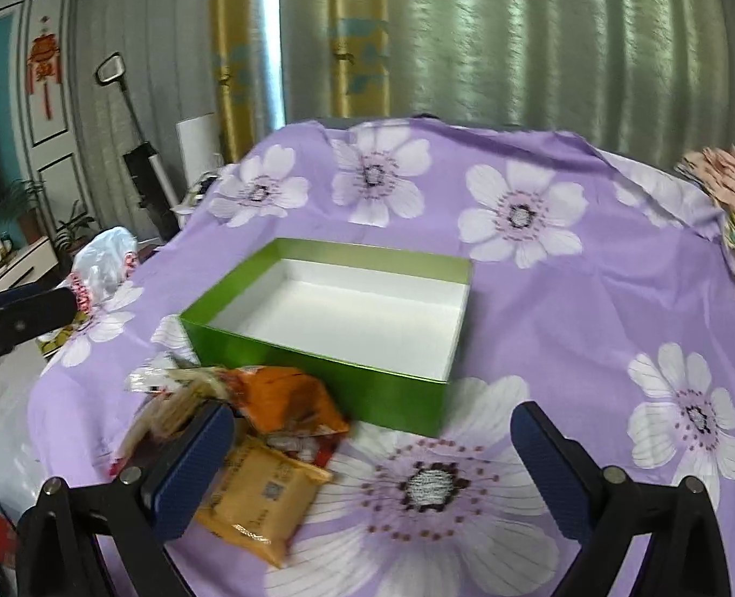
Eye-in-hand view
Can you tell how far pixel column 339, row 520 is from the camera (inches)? 8.0 inches
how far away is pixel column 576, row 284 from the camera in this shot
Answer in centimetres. 41.9 centimetres
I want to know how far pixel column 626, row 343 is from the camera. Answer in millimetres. 312 millimetres
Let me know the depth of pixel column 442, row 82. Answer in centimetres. 84.7 centimetres
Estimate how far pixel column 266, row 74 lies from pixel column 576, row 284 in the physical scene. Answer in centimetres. 116.0 centimetres
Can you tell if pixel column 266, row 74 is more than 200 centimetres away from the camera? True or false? false
